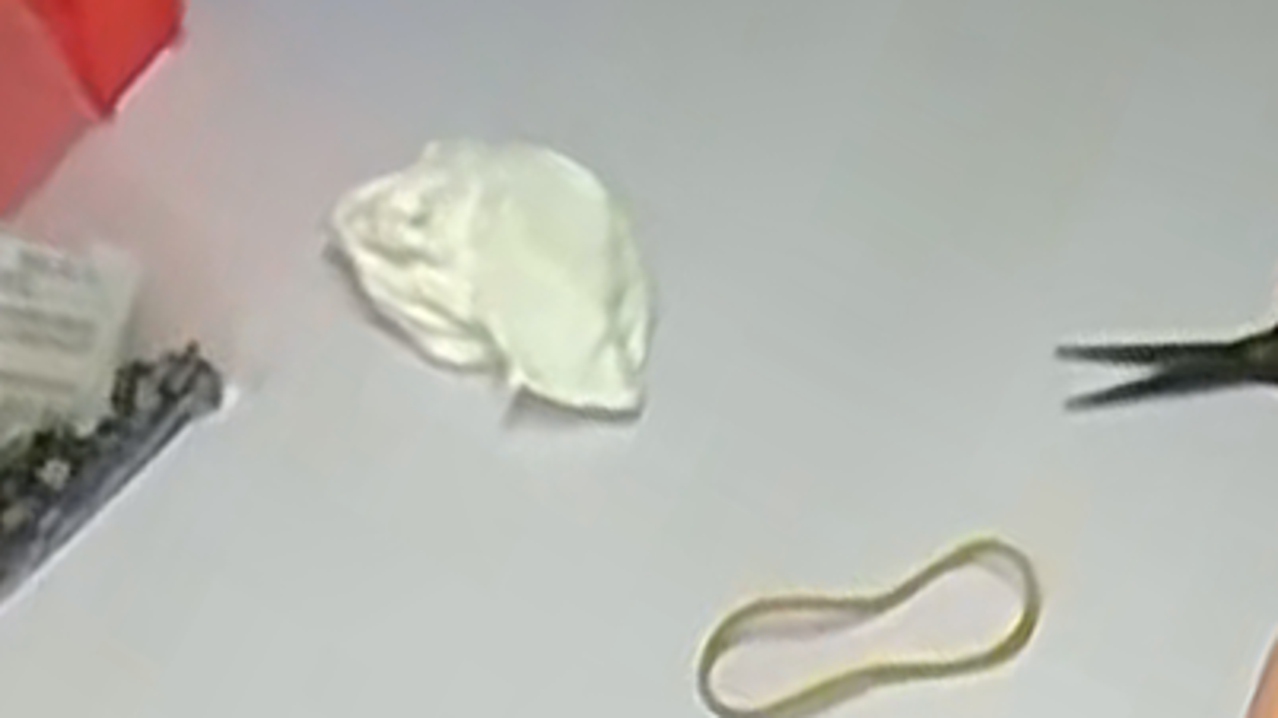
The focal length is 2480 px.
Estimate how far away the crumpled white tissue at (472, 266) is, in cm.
42.1
